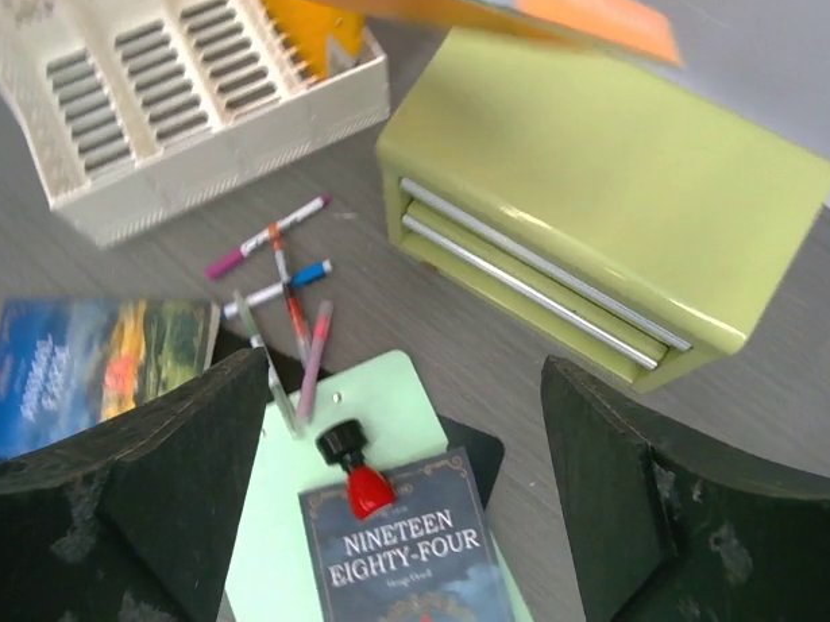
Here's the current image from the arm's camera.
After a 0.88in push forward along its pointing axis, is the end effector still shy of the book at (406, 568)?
Yes.

